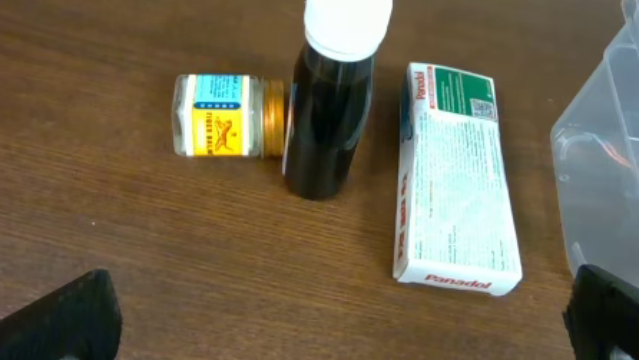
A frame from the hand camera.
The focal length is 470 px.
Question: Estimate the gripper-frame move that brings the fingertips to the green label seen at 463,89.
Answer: right 6.5 centimetres; down 2.3 centimetres; forward 17.3 centimetres

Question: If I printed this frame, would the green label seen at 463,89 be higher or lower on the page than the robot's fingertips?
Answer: higher

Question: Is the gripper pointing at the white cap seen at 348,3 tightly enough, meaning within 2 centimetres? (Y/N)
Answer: N

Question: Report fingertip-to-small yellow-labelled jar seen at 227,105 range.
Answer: approximately 13.6 centimetres

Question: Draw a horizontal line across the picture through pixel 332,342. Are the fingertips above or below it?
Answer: above

